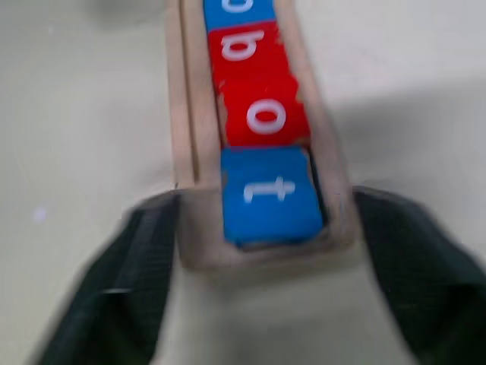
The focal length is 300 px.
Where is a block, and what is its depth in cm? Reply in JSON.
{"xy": [270, 203], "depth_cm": 9.4}
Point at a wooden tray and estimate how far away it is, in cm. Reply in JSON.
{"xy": [205, 249], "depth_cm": 9.7}
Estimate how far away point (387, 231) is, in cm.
7.7
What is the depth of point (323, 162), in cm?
10.6
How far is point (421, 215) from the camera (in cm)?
7.2
